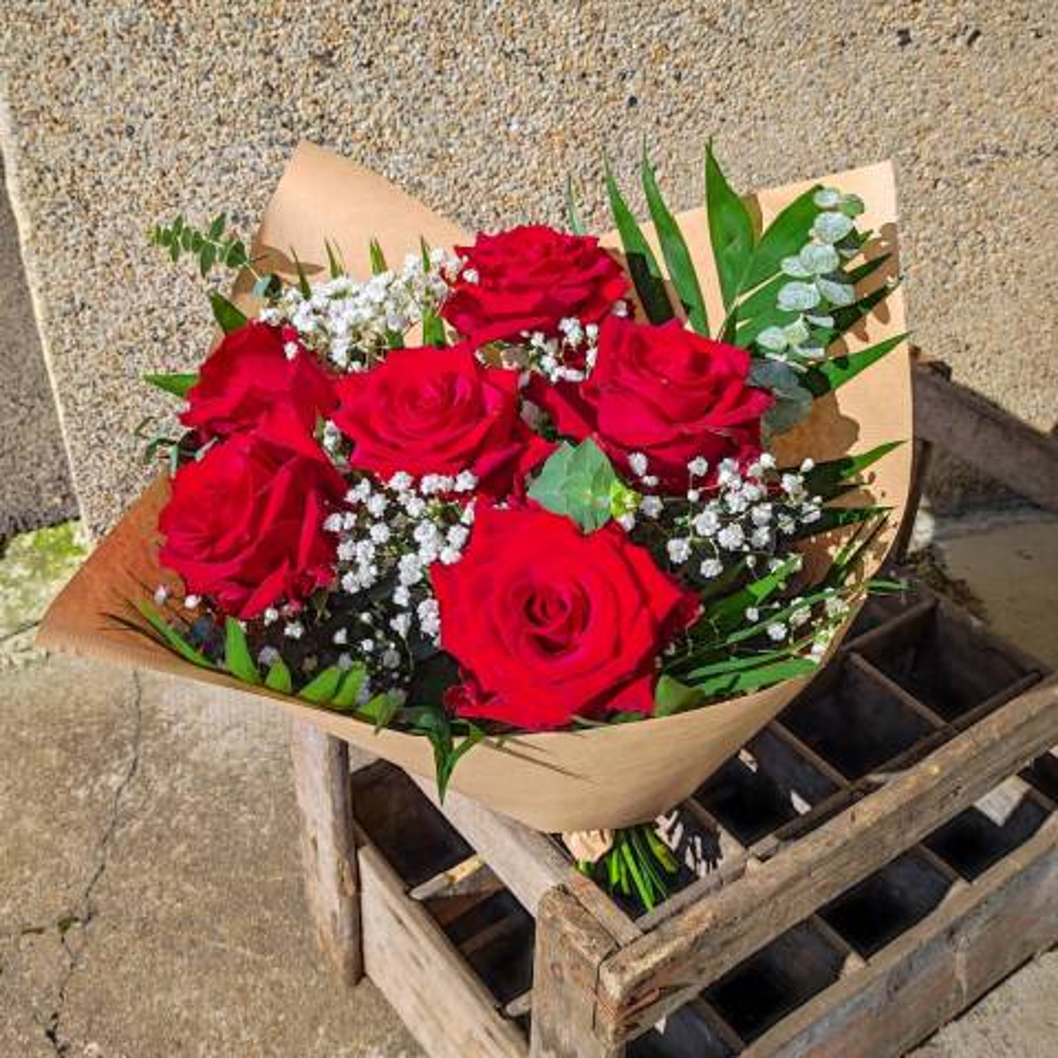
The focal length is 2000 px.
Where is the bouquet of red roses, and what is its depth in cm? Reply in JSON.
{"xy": [525, 479], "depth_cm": 85.4}
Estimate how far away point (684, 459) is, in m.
0.841
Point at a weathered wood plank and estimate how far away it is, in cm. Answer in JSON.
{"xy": [329, 845], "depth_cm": 110.2}
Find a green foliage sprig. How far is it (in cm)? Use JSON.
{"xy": [203, 243], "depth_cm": 101.0}
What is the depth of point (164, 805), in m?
1.365
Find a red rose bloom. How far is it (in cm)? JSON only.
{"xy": [554, 620], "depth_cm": 78.2}
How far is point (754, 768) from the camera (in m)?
1.179
